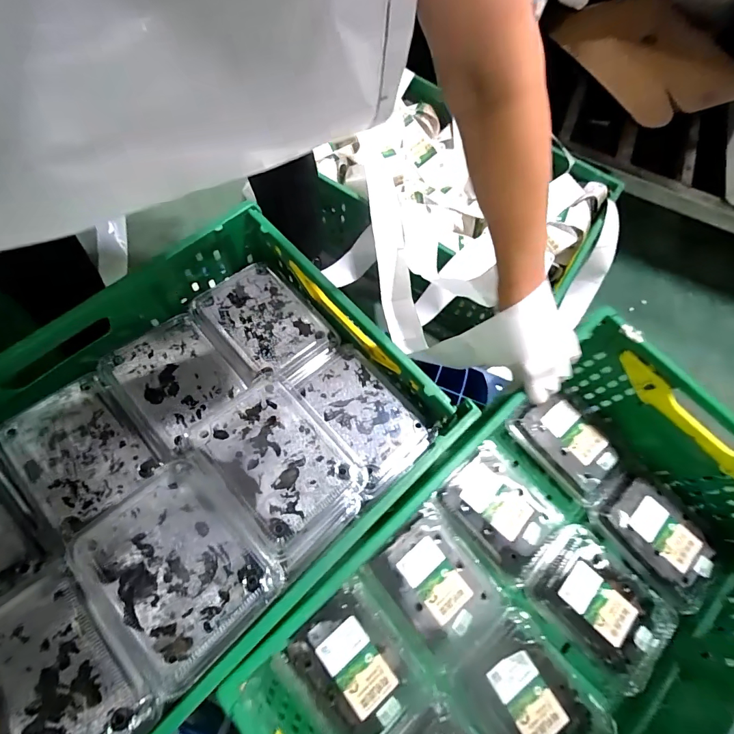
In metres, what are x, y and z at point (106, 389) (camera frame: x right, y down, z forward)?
(-0.303, 0.026, 0.468)

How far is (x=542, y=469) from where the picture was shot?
0.623 meters

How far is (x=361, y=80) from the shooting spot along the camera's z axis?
17.4 centimetres

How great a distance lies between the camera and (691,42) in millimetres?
965

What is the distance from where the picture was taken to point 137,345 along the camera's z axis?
0.480m

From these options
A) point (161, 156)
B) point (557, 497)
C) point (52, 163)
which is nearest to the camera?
point (52, 163)

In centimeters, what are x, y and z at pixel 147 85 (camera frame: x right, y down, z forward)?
(-8.1, -10.4, 14.8)

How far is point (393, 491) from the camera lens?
0.414m

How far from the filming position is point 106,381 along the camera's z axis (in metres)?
0.471

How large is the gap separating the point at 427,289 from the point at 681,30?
0.956 metres

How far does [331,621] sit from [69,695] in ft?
0.835

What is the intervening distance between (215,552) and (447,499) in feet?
1.021

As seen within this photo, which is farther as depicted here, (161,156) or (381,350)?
(381,350)

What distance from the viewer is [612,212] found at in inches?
31.50

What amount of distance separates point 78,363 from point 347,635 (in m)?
0.467

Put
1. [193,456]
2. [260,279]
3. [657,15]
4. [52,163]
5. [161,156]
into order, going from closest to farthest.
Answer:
[52,163] < [161,156] < [193,456] < [260,279] < [657,15]

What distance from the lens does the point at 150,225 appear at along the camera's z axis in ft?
3.017

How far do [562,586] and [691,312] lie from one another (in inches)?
31.84

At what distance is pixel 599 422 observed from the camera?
0.623 meters

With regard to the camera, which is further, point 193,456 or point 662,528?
point 662,528

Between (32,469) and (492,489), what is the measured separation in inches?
21.42

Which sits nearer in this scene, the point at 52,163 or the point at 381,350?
the point at 52,163

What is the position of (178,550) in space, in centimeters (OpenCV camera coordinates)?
(-17.3, 16.9, 37.0)
